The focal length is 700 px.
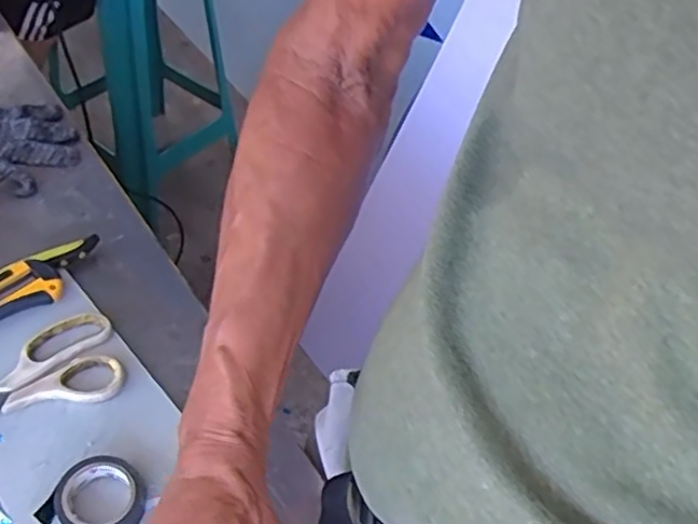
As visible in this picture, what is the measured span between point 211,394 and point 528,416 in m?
0.155

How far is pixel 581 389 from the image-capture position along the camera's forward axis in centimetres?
24.8

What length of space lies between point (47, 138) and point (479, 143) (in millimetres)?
542

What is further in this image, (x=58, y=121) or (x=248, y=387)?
(x=58, y=121)

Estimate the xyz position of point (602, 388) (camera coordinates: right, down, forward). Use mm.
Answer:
(84, 43, 245)

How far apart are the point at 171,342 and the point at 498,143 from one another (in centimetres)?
34.8

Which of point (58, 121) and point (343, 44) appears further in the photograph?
point (58, 121)

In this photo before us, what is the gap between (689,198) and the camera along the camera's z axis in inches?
7.93

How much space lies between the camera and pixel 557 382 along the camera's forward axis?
9.95 inches

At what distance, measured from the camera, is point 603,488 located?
231 mm

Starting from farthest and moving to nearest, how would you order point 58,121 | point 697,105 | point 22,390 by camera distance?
point 58,121 → point 22,390 → point 697,105

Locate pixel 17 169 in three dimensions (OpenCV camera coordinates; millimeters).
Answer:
(-329, -91, 674)

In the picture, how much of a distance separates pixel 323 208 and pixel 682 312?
0.200 metres

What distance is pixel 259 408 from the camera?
339 mm

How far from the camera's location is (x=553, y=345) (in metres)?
0.257

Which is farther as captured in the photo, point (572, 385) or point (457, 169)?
point (457, 169)

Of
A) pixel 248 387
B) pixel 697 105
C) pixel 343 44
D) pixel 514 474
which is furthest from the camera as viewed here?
pixel 343 44

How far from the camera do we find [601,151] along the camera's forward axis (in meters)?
0.226

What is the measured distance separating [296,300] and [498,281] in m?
0.126

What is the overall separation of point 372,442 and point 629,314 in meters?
0.124

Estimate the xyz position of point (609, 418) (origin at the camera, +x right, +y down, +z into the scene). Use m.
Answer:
(0.085, 0.053, 0.240)

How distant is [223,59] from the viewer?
183.2 cm

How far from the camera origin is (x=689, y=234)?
0.674 ft
